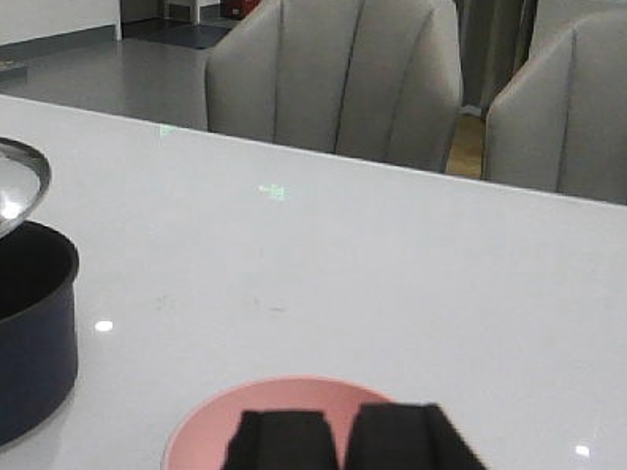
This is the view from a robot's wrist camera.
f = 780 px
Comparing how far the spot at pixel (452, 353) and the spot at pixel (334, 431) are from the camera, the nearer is the spot at pixel (334, 431).
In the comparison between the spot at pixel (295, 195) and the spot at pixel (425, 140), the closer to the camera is the spot at pixel (295, 195).
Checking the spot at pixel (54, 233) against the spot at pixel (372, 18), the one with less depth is the spot at pixel (54, 233).
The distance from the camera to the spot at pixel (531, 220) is 32.3 inches.
